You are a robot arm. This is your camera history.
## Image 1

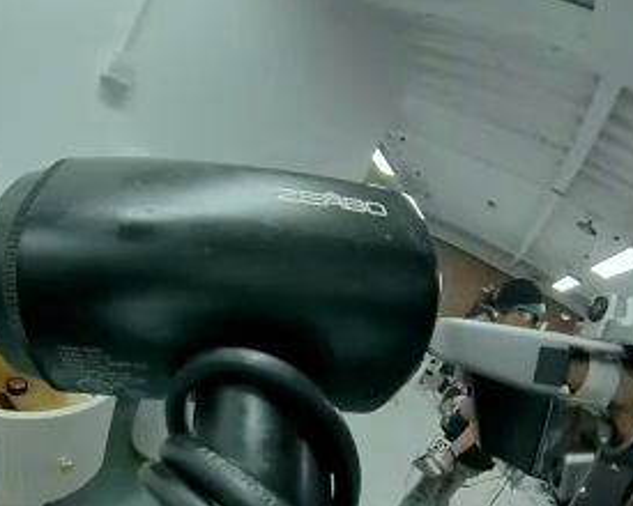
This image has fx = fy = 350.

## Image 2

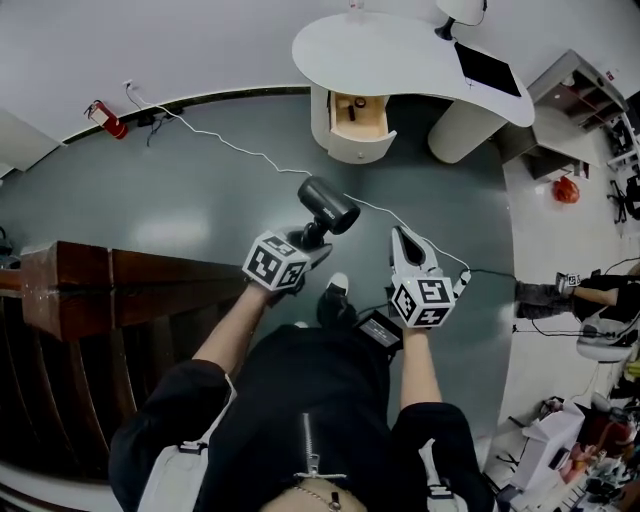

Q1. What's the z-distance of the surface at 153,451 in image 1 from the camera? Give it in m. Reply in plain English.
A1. From the lens, the surface at 153,451 in image 1 is about 1.10 m away.

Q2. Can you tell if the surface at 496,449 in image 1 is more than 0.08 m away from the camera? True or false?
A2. True.

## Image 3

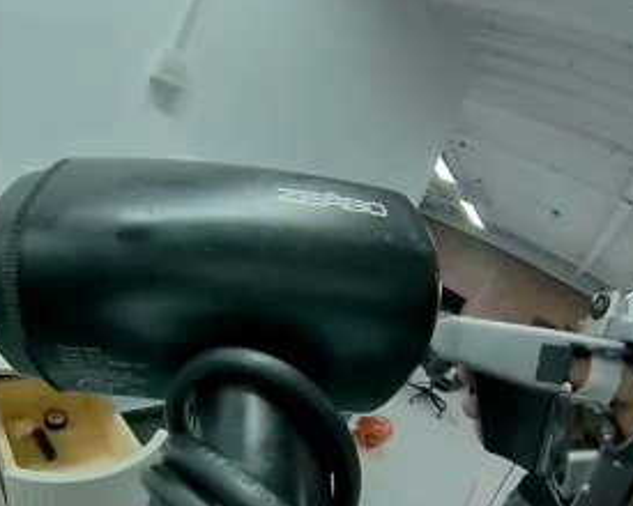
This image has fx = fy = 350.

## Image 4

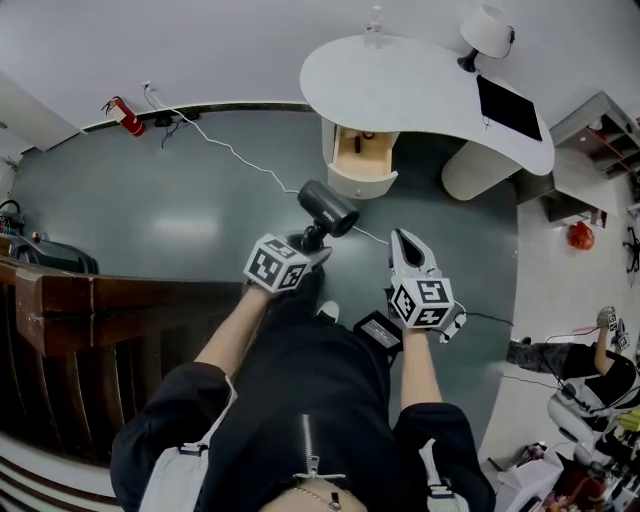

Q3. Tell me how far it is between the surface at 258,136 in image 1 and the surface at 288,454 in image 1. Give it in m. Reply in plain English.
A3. The surface at 258,136 in image 1 and the surface at 288,454 in image 1 sit about 1.71 m from each other.

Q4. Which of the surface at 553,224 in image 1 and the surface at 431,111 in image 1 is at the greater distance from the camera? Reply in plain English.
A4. Between the surface at 553,224 in image 1 and the surface at 431,111 in image 1, the object deeper in the scene is the surface at 553,224 in image 1.

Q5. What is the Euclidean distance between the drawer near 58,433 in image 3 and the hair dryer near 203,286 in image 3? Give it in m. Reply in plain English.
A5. The distance from the drawer near 58,433 in image 3 to the hair dryer near 203,286 in image 3 is 0.71 m.

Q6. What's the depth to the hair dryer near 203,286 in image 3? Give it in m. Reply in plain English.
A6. The depth of the hair dryer near 203,286 in image 3 is 0.09 m.

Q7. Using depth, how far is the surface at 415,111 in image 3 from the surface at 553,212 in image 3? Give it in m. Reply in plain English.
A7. From the surface at 415,111 in image 3 to the surface at 553,212 in image 3 it is 2.92 m.

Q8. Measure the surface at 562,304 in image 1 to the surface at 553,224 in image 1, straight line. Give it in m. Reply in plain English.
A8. The straight-line distance between the surface at 562,304 in image 1 and the surface at 553,224 in image 1 is 1.93 m.

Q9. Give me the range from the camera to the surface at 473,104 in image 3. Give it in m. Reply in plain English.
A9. The range from the camera to the surface at 473,104 in image 3 is 2.83 m.

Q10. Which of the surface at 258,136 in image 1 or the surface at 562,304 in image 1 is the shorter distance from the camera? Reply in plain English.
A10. Between the surface at 562,304 in image 1 and the surface at 258,136 in image 1, the nearer to the camera turns out to be the surface at 258,136 in image 1.

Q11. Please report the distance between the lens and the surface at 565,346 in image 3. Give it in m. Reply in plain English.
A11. From the lens, the surface at 565,346 in image 3 is about 0.15 m away.

